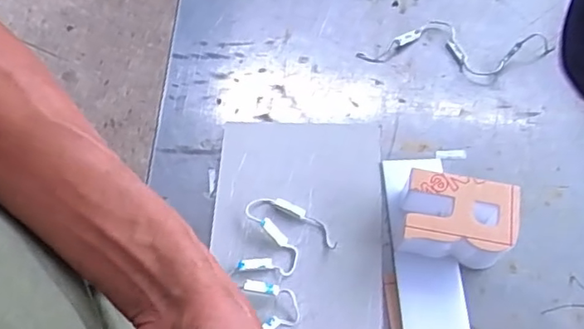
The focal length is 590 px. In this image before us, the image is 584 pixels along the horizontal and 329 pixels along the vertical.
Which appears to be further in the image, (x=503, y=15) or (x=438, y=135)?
(x=503, y=15)

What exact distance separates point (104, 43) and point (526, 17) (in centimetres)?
122.3

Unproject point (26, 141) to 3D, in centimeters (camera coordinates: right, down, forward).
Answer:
(-13.9, -1.2, 30.8)

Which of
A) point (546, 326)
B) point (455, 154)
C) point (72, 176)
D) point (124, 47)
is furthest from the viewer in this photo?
point (124, 47)

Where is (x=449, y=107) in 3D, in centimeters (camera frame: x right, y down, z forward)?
(14.1, -5.1, 52.8)

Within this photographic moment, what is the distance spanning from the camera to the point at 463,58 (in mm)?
545

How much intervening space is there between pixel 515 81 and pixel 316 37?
18.6 cm

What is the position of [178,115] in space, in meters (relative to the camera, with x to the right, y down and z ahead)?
(-0.104, -0.045, 0.541)

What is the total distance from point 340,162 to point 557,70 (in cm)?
22.0

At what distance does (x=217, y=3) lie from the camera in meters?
0.595

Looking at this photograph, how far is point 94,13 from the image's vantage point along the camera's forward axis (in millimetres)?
1586

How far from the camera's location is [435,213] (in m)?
0.441

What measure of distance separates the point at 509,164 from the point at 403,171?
3.56 inches

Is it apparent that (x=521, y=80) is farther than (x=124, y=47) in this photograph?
No

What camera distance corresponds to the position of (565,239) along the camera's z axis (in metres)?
0.471

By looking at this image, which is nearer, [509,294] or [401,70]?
[509,294]

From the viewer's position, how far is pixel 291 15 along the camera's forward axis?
578mm

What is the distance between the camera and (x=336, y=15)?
1.891 feet

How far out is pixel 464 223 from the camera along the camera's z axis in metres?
0.435

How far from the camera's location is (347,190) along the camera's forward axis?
49.2 cm

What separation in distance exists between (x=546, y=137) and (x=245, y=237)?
10.77 inches

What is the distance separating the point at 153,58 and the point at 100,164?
49.47 inches

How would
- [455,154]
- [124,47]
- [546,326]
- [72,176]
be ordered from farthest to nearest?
[124,47], [455,154], [546,326], [72,176]
